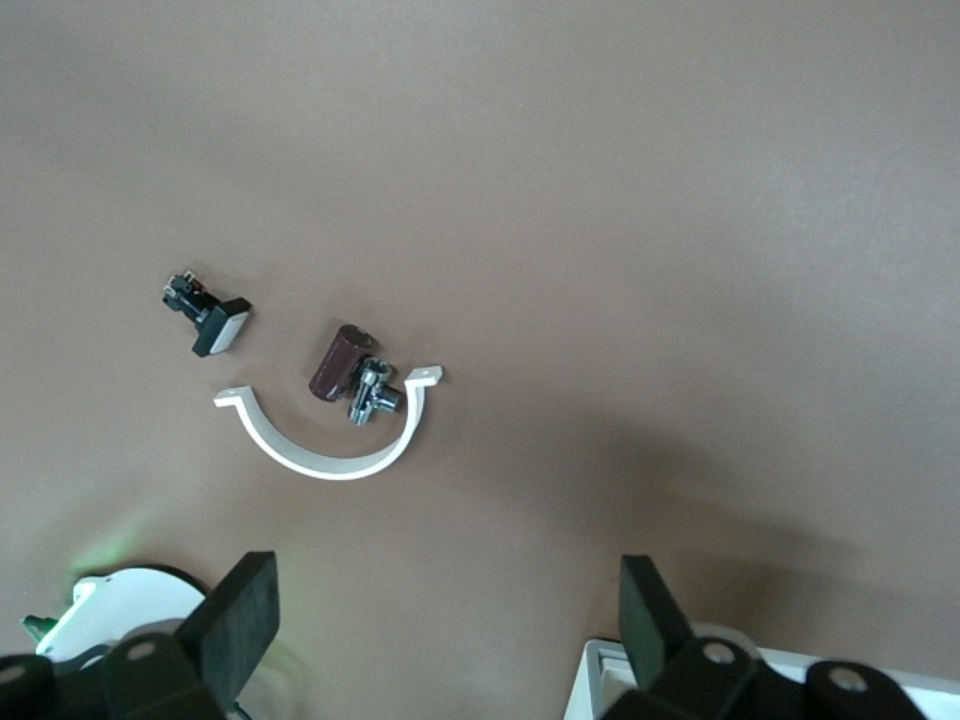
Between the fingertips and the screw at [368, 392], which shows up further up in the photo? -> the screw at [368, 392]
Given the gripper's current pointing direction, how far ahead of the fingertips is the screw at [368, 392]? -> 12.5 in
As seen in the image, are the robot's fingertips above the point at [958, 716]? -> yes
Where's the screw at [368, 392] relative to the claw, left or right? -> left
